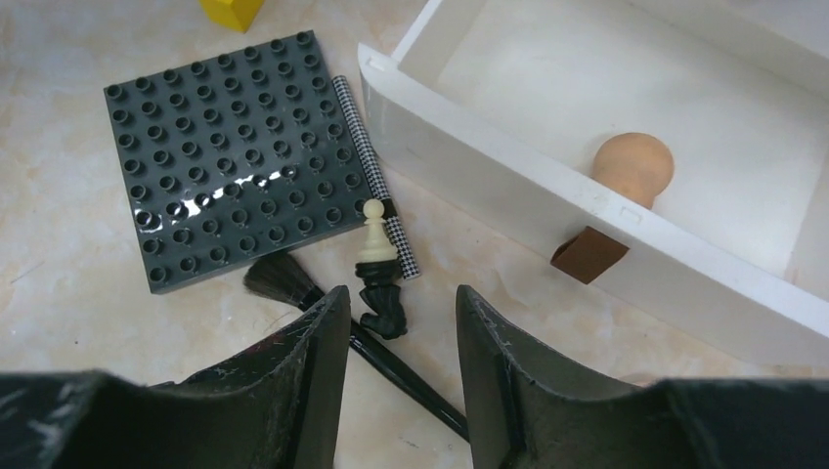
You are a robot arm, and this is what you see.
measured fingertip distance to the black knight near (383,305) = 0.074 meters
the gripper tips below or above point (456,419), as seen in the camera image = above
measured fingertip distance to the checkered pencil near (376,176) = 0.107 meters
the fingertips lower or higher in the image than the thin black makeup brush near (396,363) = higher
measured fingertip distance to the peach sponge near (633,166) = 0.135 meters
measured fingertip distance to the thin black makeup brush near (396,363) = 0.084 meters
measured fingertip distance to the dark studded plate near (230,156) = 0.149 meters
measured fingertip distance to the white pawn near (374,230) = 0.079 meters
